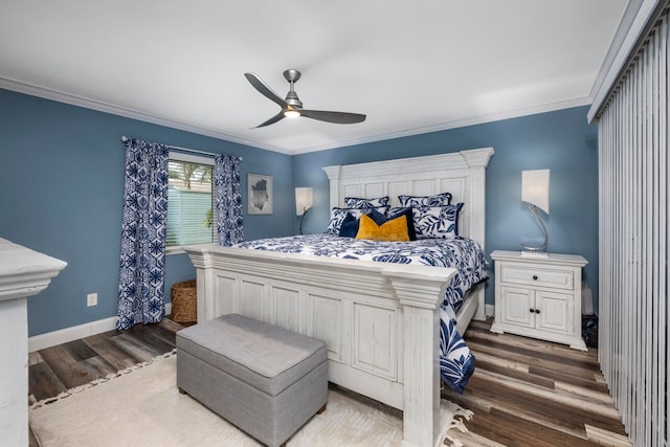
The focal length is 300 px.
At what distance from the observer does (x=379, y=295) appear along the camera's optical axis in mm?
1631

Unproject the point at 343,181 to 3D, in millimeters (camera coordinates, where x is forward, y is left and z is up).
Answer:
(4500, -135, 633)

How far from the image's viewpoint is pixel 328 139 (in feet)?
14.9

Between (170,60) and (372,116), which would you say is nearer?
(170,60)

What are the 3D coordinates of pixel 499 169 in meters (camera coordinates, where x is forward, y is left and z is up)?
(3.34, -1.85, 0.61)

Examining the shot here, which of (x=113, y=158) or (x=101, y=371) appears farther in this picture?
(x=113, y=158)

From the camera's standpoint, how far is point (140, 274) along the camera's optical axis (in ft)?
10.6

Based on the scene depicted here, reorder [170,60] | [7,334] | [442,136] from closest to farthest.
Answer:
[7,334], [170,60], [442,136]

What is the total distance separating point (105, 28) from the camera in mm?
1820

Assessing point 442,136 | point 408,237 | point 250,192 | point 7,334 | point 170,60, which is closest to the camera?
point 7,334

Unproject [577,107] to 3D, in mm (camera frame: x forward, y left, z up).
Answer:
(2953, -2405, 1153)

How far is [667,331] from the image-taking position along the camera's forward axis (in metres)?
1.15

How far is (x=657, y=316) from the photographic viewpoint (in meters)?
1.23

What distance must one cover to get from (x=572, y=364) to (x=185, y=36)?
3.63 m

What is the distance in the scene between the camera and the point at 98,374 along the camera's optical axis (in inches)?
87.4

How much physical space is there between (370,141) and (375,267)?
3.15 m

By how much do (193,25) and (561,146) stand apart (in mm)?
3415

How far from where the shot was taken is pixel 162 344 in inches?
107

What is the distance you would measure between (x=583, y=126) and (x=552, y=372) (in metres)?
2.35

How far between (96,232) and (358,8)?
3.13 meters

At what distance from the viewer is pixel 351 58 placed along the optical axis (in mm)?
2176

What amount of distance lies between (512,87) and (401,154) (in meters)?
1.59

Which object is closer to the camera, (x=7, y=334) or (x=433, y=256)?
(x=7, y=334)
